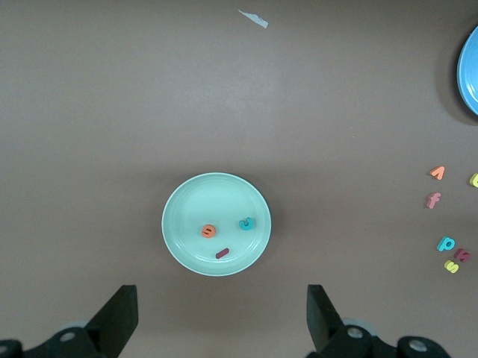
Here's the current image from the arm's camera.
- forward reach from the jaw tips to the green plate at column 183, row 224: 37 centimeters
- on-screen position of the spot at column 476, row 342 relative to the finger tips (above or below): Below
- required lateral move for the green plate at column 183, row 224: Left
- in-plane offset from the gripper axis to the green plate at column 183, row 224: Left 10 centimeters; down 5 centimeters
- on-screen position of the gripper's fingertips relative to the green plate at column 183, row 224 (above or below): Below
